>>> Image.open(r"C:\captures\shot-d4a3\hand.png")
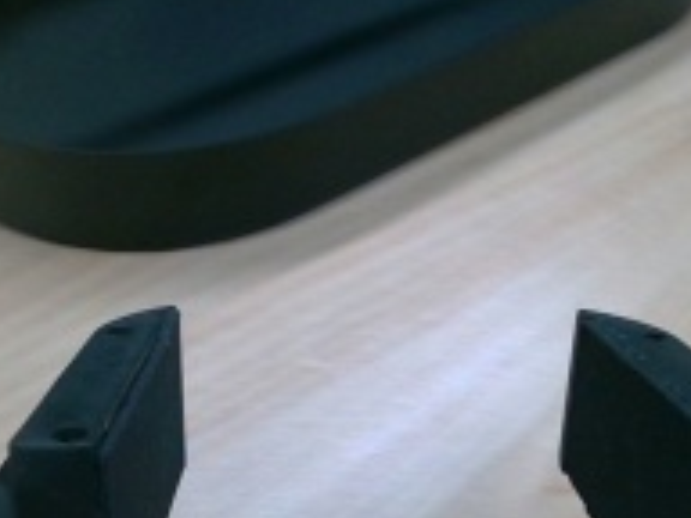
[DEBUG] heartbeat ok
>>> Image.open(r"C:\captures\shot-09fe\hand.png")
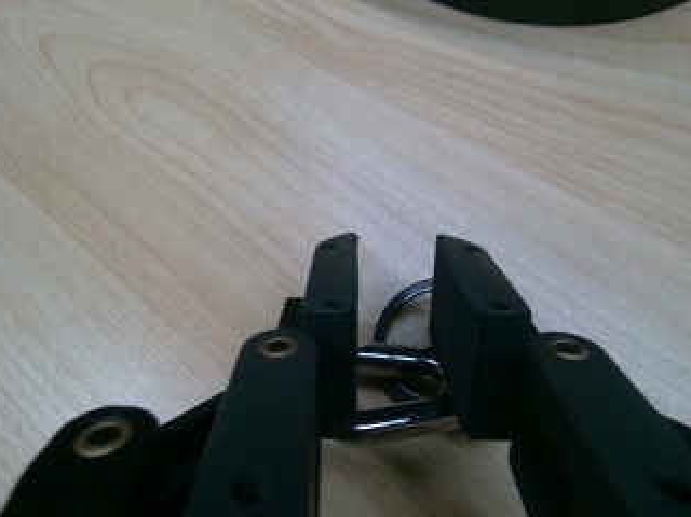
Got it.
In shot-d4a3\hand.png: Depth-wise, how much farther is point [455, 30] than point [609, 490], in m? Point [455, 30] is 0.193 m farther back.
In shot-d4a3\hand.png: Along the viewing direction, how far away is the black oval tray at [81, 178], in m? Estimated at 0.180 m.
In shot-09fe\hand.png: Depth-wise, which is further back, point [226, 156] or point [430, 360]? Probably point [226, 156].
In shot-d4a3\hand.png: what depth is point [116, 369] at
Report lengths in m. Estimated at 0.082 m.
